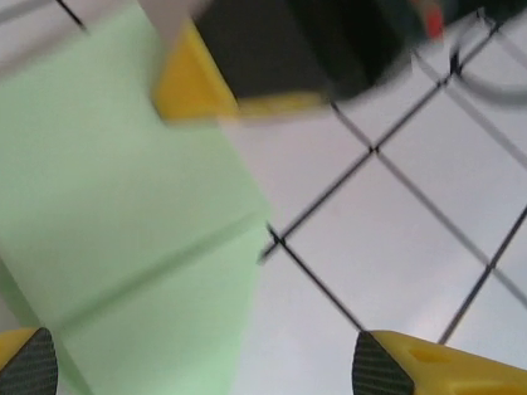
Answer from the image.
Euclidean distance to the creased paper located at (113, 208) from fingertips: 4 inches
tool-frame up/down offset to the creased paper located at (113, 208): down by 1 inch
